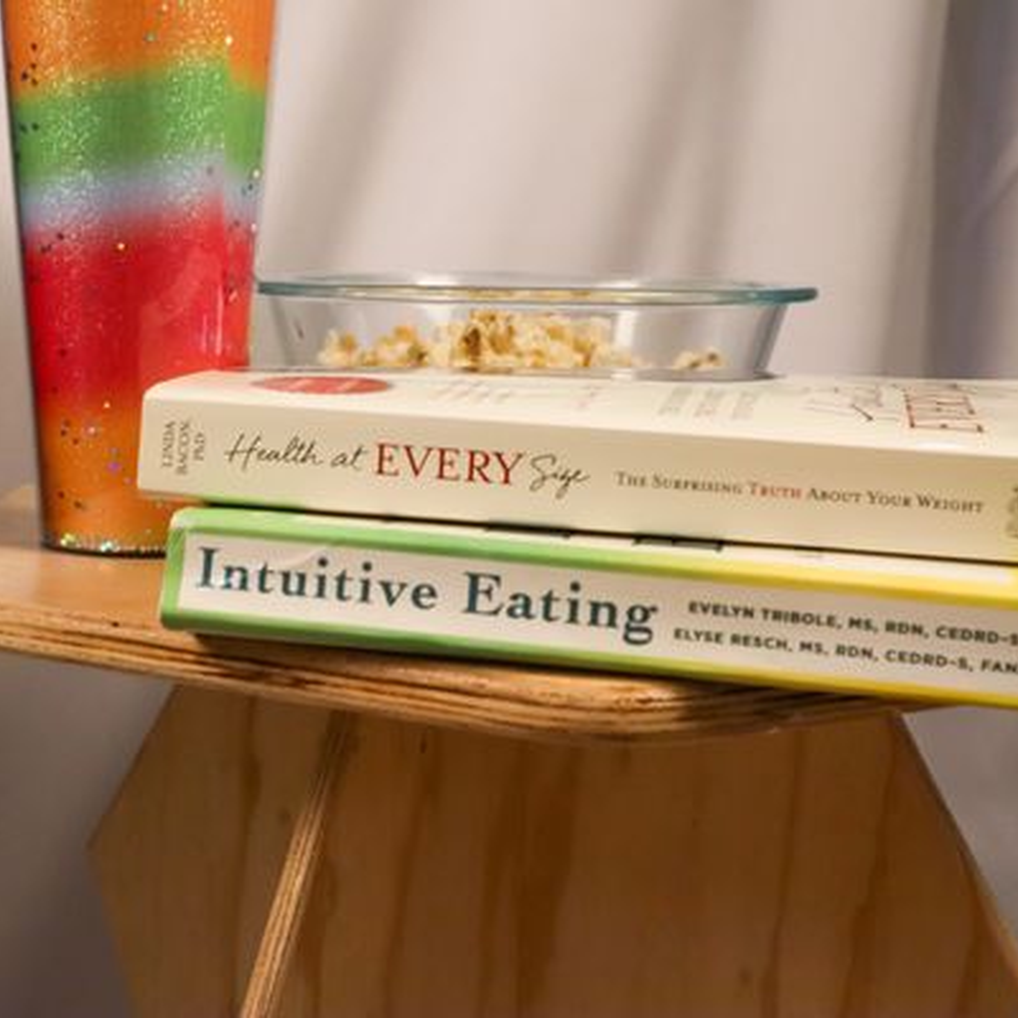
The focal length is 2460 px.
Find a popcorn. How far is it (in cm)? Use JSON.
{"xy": [505, 344], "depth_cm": 67.9}
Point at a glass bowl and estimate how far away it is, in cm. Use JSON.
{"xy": [525, 321], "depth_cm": 67.9}
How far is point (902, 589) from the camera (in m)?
0.55
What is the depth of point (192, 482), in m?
0.60
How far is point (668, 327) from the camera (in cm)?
68.4
